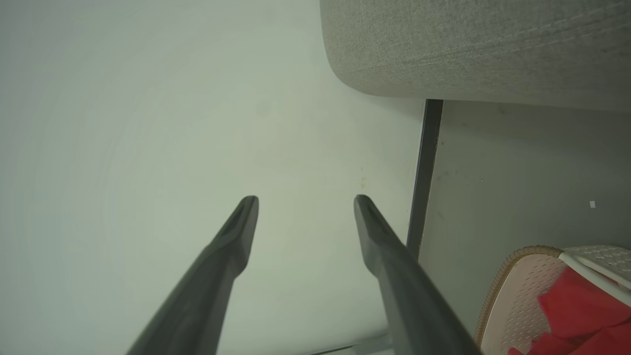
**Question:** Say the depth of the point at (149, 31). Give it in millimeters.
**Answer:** 428 millimeters or so.

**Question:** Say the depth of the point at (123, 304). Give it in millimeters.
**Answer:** 654 millimeters or so.

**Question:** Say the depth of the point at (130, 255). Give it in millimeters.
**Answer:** 603 millimeters or so.

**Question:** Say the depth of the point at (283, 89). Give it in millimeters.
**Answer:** 518 millimeters or so.

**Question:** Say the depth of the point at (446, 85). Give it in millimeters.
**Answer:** 219 millimeters or so.

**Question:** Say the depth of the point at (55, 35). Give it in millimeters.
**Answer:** 396 millimeters or so.

